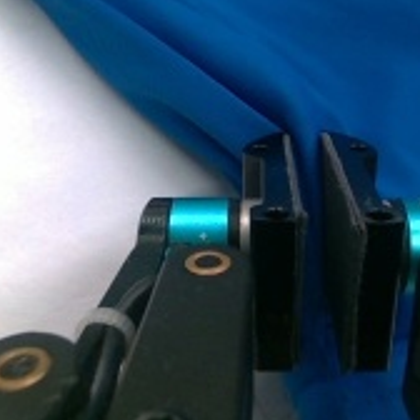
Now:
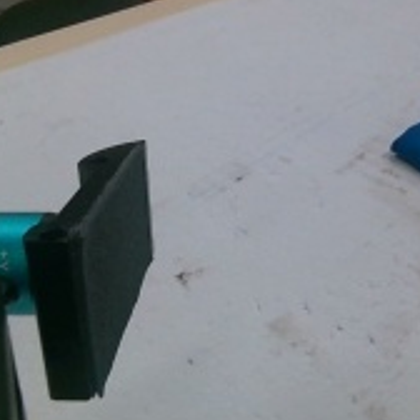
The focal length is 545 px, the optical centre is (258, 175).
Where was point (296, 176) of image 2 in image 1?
out of view
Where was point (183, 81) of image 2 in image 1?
out of view
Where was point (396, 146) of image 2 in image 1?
out of view
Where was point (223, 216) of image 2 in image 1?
out of view
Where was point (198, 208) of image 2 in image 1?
out of view
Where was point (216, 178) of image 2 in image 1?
out of view
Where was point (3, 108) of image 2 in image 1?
out of view
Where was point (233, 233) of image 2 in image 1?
out of view
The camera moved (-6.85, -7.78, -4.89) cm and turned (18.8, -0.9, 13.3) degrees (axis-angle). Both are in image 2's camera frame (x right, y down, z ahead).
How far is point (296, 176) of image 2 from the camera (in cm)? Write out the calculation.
Match in image 1: out of view, so can't triangulate
Depth: about 31.2 cm
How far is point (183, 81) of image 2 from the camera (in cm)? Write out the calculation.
Match in image 1: out of view, so can't triangulate
Depth: about 39.5 cm
